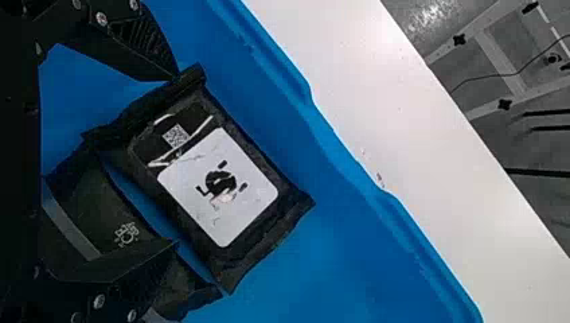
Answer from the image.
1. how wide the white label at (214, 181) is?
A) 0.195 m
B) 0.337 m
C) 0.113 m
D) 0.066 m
D
